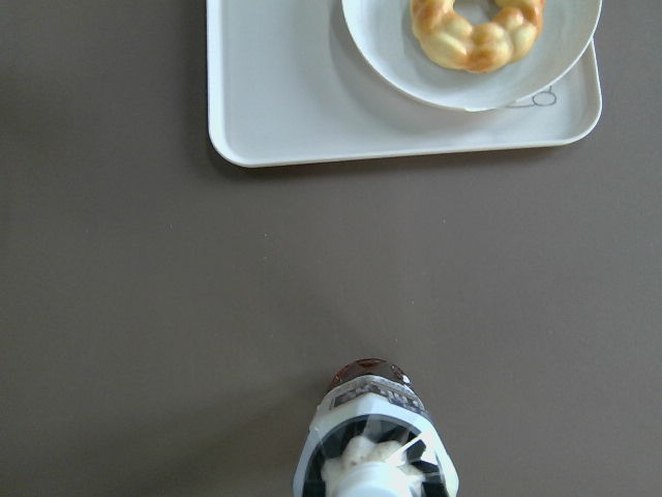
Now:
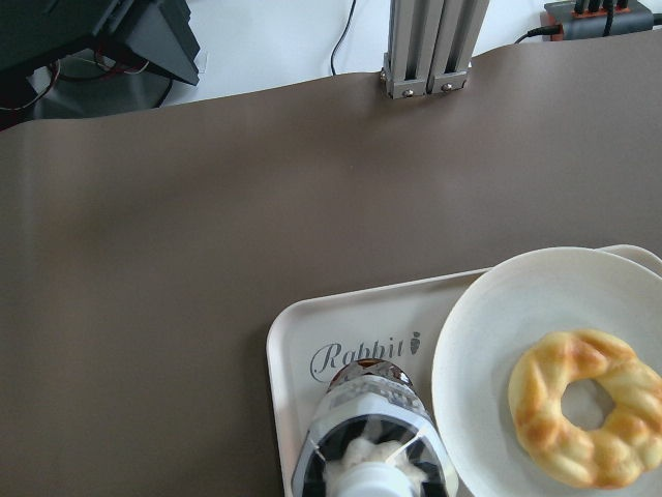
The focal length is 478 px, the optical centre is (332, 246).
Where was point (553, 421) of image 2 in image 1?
[442, 2]
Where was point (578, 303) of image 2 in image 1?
out of view
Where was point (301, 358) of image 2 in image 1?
out of view
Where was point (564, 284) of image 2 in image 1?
out of view
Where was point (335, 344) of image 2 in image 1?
out of view
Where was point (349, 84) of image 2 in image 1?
out of view
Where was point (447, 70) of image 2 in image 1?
out of view
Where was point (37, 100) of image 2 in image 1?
out of view
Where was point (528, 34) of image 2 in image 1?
out of view
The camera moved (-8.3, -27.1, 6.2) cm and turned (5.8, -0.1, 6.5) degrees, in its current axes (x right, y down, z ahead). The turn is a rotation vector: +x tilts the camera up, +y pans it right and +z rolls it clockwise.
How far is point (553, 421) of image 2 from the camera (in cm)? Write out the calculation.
Same point in image 1: (442, 2)
Lens distortion: small
With the camera's turn undone = (442, 2) rotated by (-5.8, 0.1, -6.5) degrees = (413, 50)
Disparity in y = 50 - 421 = -371 px
Pixels from centre = 50 - 246 = -196 px
Depth = (focal length * move down - pixels from centre * move ahead) / disparity = (478 * (-27.1) - (-196) * 6.2) / (-371) = (-12953.8 - (-1215.2)) / (-371) = -11738.6 / (-371) = 31.6 cm
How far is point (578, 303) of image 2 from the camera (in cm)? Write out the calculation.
Same point in image 1: out of view, so can't triangulate
Depth: about 35.8 cm
